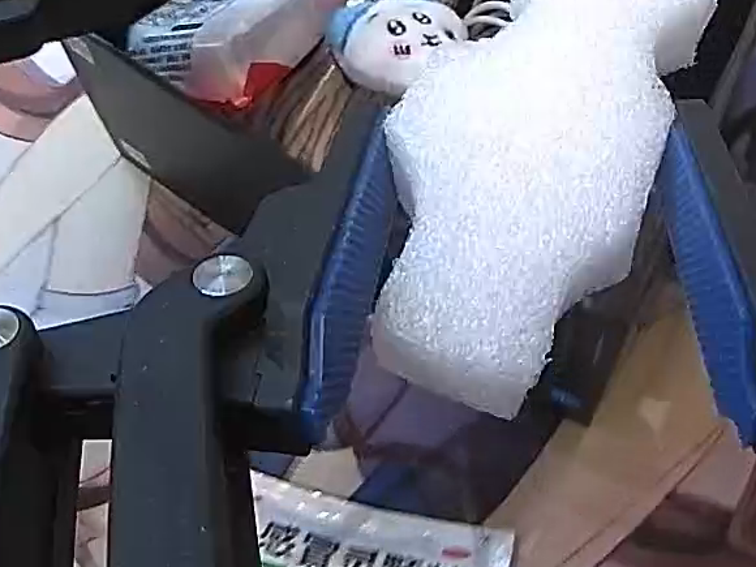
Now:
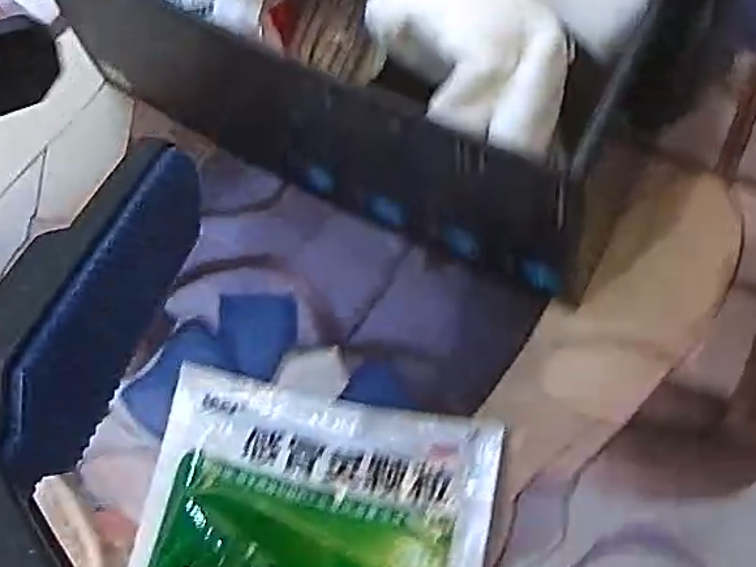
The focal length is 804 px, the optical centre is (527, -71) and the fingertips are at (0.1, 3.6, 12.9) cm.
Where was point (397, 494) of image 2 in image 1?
out of view
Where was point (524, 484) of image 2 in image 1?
out of view
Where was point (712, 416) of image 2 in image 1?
[713, 530]
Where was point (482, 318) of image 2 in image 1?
[498, 429]
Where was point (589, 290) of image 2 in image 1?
[602, 404]
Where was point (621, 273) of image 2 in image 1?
[635, 390]
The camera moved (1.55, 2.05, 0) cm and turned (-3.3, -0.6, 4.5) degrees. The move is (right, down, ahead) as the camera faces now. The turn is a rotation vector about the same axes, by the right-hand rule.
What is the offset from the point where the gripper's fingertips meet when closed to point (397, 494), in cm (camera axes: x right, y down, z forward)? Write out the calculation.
Same point in image 1: out of view, so can't triangulate
Depth ≈ 15.0 cm
Right of the camera ≈ -3.0 cm
Down from the camera ≈ 13.0 cm
From the fingertips = (right, down, depth) − fingertips = (-3.0, 13.0, 15.0) − (0.1, 3.6, 12.9) = (-3.1, 9.4, 2.1) cm
Between the fingers? no
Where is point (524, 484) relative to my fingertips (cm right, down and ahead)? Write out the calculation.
Same point in image 1: out of view, so can't triangulate
Depth ≈ 15.6 cm
Right of the camera ≈ -0.1 cm
Down from the camera ≈ 13.0 cm
From the fingertips = (right, down, depth) − fingertips = (-0.1, 13.0, 15.6) − (0.1, 3.6, 12.9) = (-0.2, 9.4, 2.7) cm
Between the fingers? no
